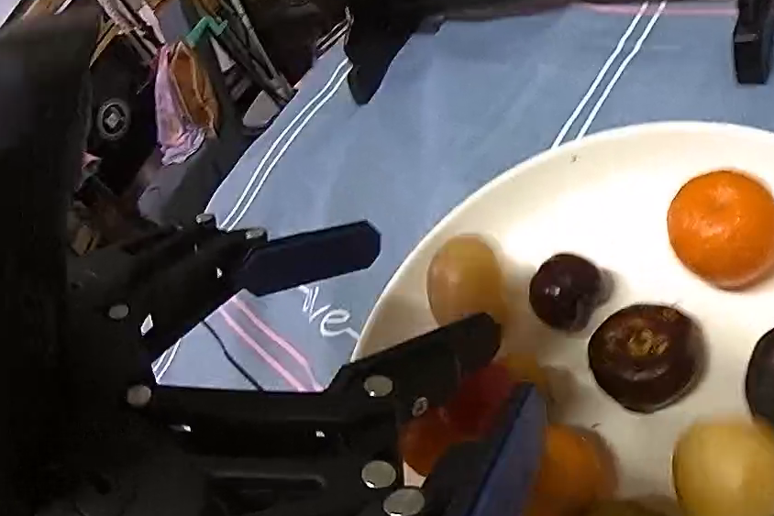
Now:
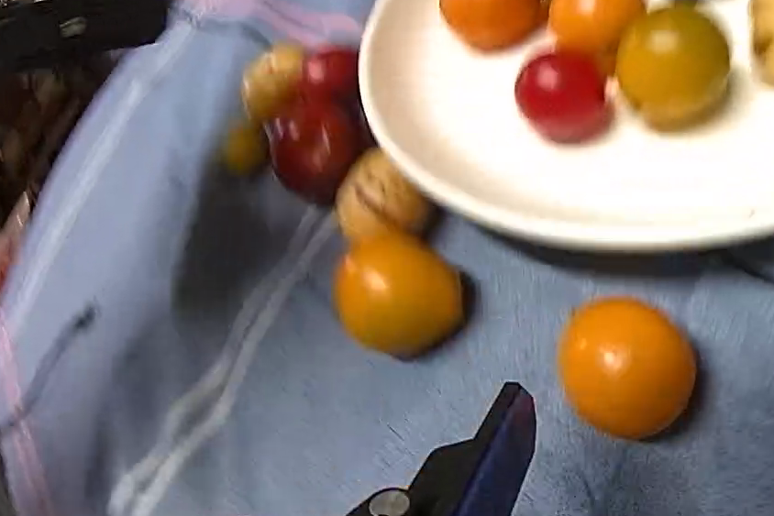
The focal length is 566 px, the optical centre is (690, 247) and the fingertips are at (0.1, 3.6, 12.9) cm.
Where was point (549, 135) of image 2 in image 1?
out of view
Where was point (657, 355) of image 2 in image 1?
out of view
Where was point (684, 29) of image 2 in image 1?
out of view
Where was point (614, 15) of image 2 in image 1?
[566, 482]
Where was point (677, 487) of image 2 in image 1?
out of view
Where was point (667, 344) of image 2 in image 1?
out of view
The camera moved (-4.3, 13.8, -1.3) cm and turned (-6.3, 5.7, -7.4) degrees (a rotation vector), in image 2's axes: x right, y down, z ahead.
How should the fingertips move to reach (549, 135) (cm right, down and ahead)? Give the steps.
Same point in image 1: out of view, so can't triangulate
Estimated depth ≈ 18.3 cm
Right of the camera ≈ -4.7 cm
Down from the camera ≈ -3.8 cm
From the fingertips = (right, down, depth) - fingertips = (-4.7, -3.8, 18.3) - (0.1, 3.6, 12.9) = (-4.8, -7.4, 5.4) cm
If I closed now, would that point be between the fingertips? no
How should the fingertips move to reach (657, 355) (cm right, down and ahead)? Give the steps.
Same point in image 1: out of view, so can't triangulate
Estimated depth ≈ 13.5 cm
Right of the camera = (x - centre x) * depth / focal length = (657 - 690) * 13.5 / 566 = -0.8 cm
Down from the camera = (y - centre y) * depth / focal length = (355 - 247) * 13.5 / 566 = 2.6 cm
From the fingertips = (right, down, depth) - fingertips = (-0.8, 2.6, 13.5) - (0.1, 3.6, 12.9) = (-0.9, -1.0, 0.6) cm
If I closed now, would that point be between the fingertips? maybe
